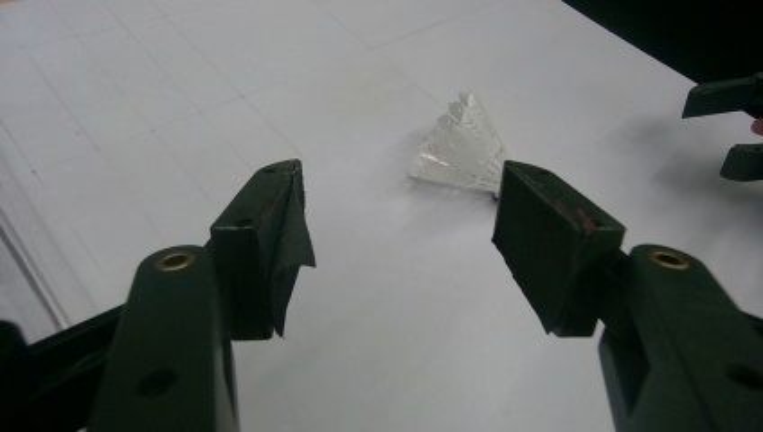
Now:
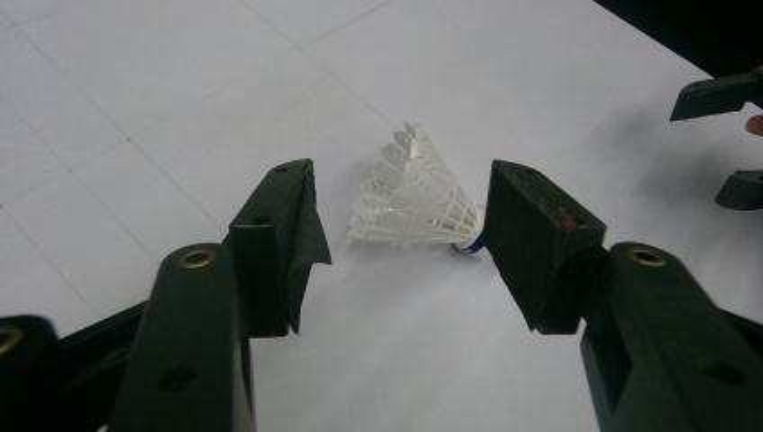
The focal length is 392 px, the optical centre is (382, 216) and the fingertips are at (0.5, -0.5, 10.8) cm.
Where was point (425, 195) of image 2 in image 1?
[471, 153]
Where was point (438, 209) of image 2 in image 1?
[481, 166]
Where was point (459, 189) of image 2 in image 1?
[501, 149]
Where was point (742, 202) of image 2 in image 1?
[743, 173]
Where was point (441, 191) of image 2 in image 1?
[484, 151]
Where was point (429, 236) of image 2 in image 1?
[473, 186]
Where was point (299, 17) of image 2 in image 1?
[371, 27]
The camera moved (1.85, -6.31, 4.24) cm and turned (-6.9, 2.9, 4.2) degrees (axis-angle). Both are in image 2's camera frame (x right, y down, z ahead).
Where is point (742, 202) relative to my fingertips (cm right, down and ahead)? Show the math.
Same point in image 1: (743, 173)
Lens distortion: small
Corrected for the turn = (743, 173) rotated by (6.9, -2.9, -4.2) degrees = (710, 102)
Parallax in y = 102 − 202 = -100 px
Pixels from centre = 102 − 216 = -114 px
Depth = (focal length × move down − pixels from centre × move ahead) ÷ parallax = (392 × (-6.31) − (-114) × 4.24) ÷ (-100) = (-2473.52 − (-483.36)) ÷ (-100) = -1990.16 ÷ (-100) = 19.9 cm
Right of the camera ≈ 18.5 cm
Down from the camera ≈ -0.7 cm
From the fingertips = (right, down, depth) − fingertips = (18.5, -0.7, 19.9) − (0.5, -0.5, 10.8) = (18.0, -0.2, 9.1) cm
Would the fingertips close on that exact spot? no
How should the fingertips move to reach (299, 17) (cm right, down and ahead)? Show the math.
Same point in image 1: (371, 27)
Lens distortion: small
Corrected for the turn = (371, 27) rotated by (6.9, -2.9, -4.2) degrees = (333, -34)
Parallax in y = -34 − 17 = -51 px
Pixels from centre = -34 − 216 = -250 px
Depth = (focal length × move down − pixels from centre × move ahead) ÷ parallax = (392 × (-6.31) − (-250) × 4.24) ÷ (-51) = (-2473.52 − (-1060)) ÷ (-51) = -1413.52 ÷ (-51) = 27.7 cm
Right of the camera ≈ -5.9 cm
Down from the camera ≈ -14.3 cm
From the fingertips = (right, down, depth) − fingertips = (-5.9, -14.3, 27.7) − (0.5, -0.5, 10.8) = (-6.4, -13.8, 16.9) cm
Would the fingertips close on that exact spot? no
